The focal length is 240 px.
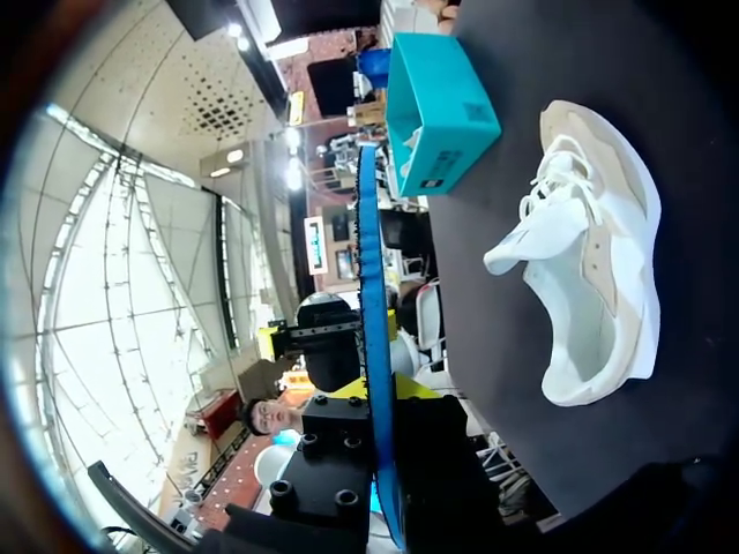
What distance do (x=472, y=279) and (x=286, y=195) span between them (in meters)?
6.85

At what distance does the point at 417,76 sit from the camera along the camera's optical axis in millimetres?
304

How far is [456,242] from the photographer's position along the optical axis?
2.184 ft

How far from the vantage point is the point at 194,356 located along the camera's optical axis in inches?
156.82

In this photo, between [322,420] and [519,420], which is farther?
[519,420]

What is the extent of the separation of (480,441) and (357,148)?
489.7cm

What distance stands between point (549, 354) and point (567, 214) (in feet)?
0.89

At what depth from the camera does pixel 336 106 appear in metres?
4.86

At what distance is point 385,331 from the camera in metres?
0.07

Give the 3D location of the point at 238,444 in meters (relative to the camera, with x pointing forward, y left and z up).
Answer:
(3.831, 3.316, -3.632)

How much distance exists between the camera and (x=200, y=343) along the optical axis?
4.25m

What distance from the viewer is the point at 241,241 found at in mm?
5830

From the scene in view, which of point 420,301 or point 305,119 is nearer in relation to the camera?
point 420,301

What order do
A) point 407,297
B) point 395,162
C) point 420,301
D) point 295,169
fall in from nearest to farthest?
point 395,162
point 420,301
point 407,297
point 295,169

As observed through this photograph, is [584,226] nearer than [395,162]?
Yes

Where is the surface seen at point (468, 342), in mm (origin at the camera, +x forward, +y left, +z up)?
(676, -244, -172)

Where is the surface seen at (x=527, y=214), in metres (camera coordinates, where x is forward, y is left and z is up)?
(0.187, -0.128, 0.063)

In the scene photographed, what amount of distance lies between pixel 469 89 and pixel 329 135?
6421 millimetres

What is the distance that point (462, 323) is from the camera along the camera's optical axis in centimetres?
71.2

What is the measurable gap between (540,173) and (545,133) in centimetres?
5.0

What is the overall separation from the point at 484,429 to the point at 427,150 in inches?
39.48

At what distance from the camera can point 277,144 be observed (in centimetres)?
526.0

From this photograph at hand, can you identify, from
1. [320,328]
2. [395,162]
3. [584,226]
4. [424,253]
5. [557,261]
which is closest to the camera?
[584,226]
